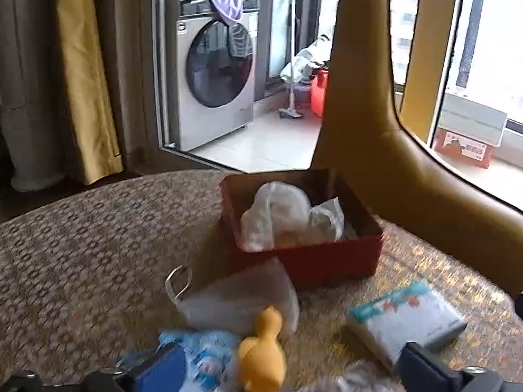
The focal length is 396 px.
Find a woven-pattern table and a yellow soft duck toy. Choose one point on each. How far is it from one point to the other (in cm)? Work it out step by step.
Woven-pattern table: at (7, 272), depth ≈ 45.3 cm
Yellow soft duck toy: at (264, 356), depth ≈ 35.7 cm
Offset across the image ≈ 38.2 cm
Depth offset = 45.3 - 35.7 = 9.6 cm
Straight-line distance = √(offset across the image² + depth offset²) = √(38.2² + 9.6²) = 39.4 cm
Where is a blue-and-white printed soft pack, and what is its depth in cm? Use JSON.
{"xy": [203, 367], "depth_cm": 36.3}
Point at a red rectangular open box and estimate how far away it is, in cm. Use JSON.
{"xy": [324, 259], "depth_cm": 46.1}
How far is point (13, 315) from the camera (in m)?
0.397
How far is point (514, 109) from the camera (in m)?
2.091
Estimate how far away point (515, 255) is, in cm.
73.2
